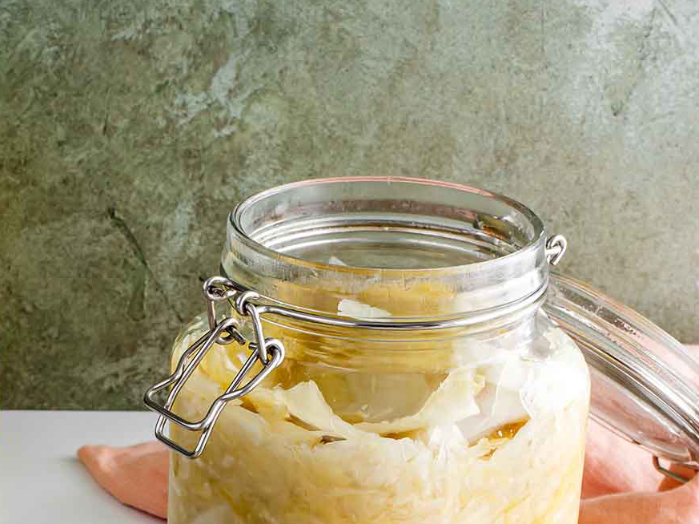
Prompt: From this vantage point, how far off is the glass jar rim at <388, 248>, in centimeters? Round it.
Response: 81 centimeters

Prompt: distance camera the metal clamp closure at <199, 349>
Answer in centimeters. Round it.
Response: 73 centimeters

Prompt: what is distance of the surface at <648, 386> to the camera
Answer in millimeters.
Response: 821 millimeters

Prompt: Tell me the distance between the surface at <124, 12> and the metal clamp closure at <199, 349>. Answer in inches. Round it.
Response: 10 inches

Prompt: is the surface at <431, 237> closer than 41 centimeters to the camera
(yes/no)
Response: No

